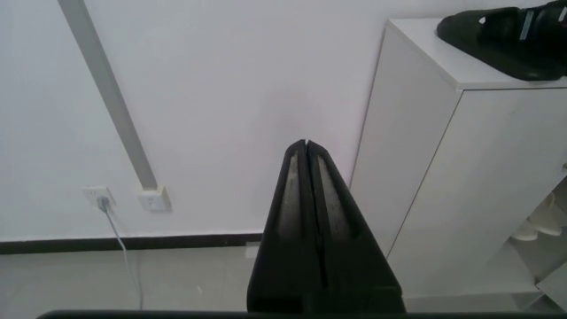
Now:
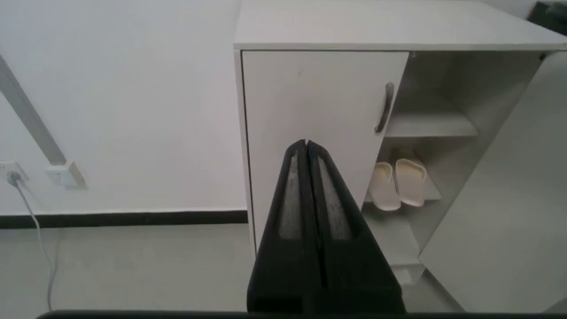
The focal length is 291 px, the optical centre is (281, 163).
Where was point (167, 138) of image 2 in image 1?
[267, 161]
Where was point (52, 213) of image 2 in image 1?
[138, 236]
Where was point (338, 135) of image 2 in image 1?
[520, 171]
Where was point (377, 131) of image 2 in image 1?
[564, 168]
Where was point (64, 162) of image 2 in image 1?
[155, 187]
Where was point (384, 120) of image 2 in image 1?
out of view
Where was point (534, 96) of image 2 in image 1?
out of view
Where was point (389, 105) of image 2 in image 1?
out of view
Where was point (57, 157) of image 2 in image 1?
[149, 182]
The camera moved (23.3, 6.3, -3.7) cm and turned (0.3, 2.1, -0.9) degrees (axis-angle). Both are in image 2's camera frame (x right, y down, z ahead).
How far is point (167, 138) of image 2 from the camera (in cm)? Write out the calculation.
Match in image 1: (267, 161)
Lens distortion: small
Without the rotation = (267, 161) rotated by (-0.3, -2.1, 0.9) degrees = (256, 162)
Disparity in x = 256 - 167 = 89 px
Pixels from centre = 256 - 281 = -25 px
Depth = (focal length × move right - pixels from centre × move ahead) / disparity = (291 × 23.3 - (-25) × (-3.7)) / 89 = (6780.3 - 92.5) / 89 = 6687.8 / 89 = 75.1 cm
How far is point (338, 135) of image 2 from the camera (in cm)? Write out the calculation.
Match in image 1: (520, 171)
Lens distortion: small
Without the rotation = (520, 171) rotated by (-0.3, -2.1, 0.9) degrees = (503, 176)
Disparity in x = 503 - 338 = 165 px
Pixels from centre = 503 - 281 = 222 px
Depth = (focal length × move right - pixels from centre × move ahead) / disparity = (291 × 23.3 - 222 × (-3.7)) / 165 = (6780.3 - (-821.4)) / 165 = 7601.7 / 165 = 46.1 cm
